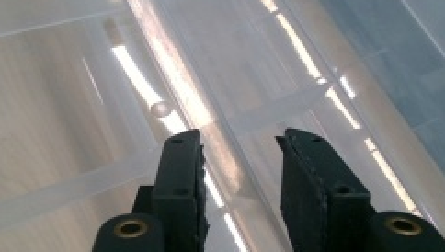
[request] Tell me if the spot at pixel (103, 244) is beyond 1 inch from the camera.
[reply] yes
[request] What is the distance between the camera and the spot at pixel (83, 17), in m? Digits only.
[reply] 0.324
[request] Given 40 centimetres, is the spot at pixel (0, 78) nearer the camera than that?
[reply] yes
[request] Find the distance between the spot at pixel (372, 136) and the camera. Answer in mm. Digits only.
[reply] 339
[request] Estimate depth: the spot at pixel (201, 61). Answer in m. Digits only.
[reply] 0.328
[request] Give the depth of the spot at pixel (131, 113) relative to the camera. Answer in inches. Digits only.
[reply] 11.8
